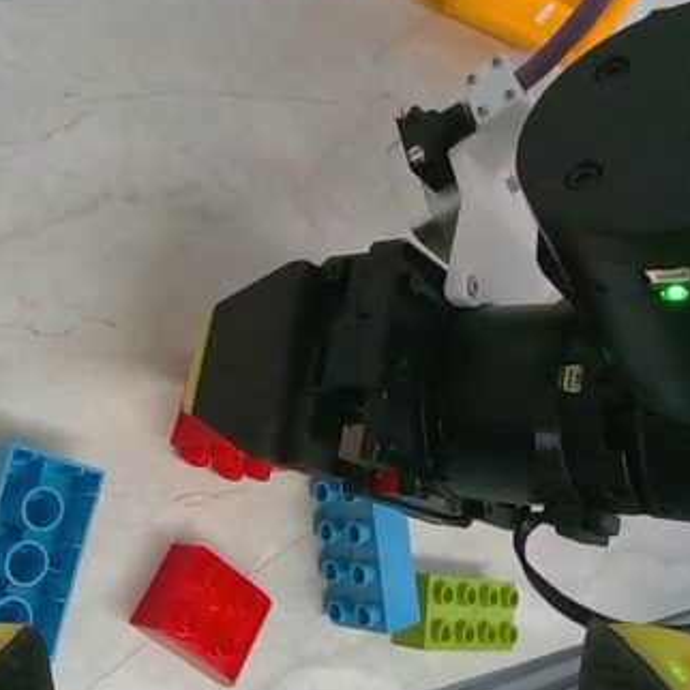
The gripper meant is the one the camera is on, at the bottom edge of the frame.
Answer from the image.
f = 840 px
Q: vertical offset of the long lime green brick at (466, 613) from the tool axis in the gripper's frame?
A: 19.5 cm down
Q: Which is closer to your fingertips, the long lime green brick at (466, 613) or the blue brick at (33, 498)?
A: blue brick
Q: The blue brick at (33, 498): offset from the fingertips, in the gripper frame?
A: 8.1 cm left, 7.5 cm down and 13.5 cm forward
